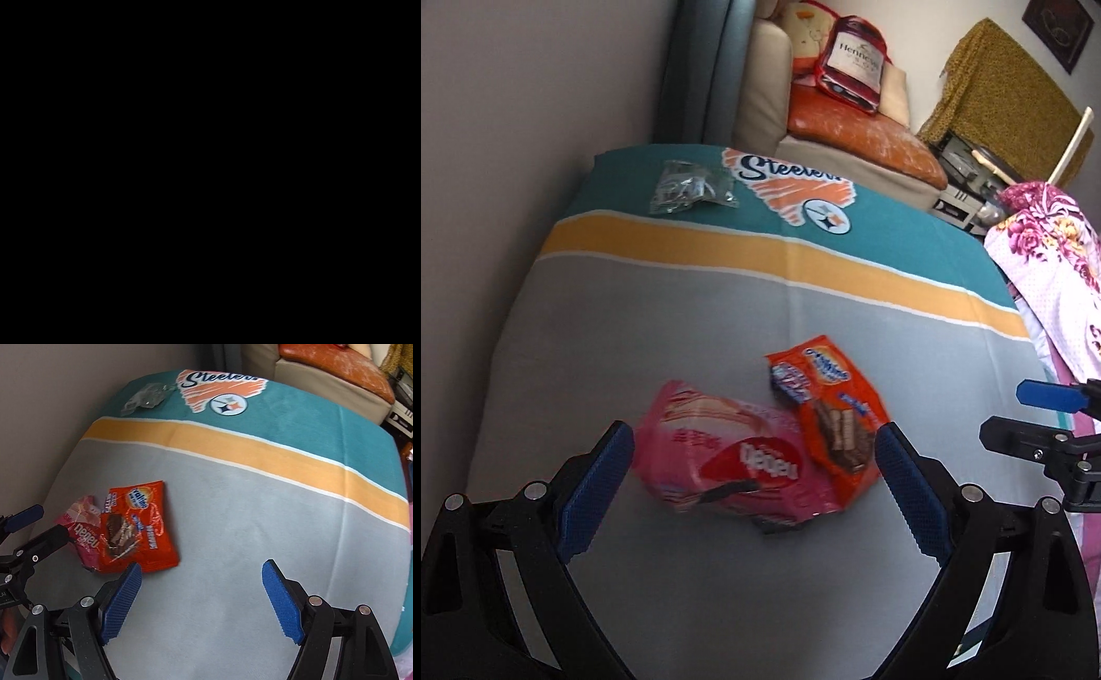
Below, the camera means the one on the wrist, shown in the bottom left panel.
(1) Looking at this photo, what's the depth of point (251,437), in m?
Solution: Depth: 0.23 meters.
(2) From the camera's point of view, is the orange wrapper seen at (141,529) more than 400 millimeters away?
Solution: No.
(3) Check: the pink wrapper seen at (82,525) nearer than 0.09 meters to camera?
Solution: No.
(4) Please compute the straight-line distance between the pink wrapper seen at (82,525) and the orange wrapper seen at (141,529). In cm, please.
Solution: It's about 7 centimeters.
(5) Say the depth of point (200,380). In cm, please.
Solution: About 29 centimeters.
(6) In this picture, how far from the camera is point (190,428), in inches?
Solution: About 10 inches from the camera.
